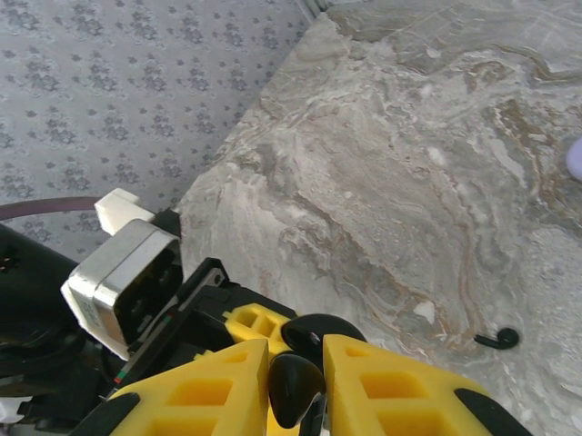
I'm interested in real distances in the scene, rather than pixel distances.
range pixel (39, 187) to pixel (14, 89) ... 16.0 cm
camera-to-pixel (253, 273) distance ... 49.0 cm
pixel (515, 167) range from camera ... 34.6 cm
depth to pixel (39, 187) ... 60.8 cm
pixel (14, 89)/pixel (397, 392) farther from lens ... pixel (14, 89)
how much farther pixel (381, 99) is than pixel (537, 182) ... 17.9 cm
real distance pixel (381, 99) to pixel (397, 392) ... 49.2 cm
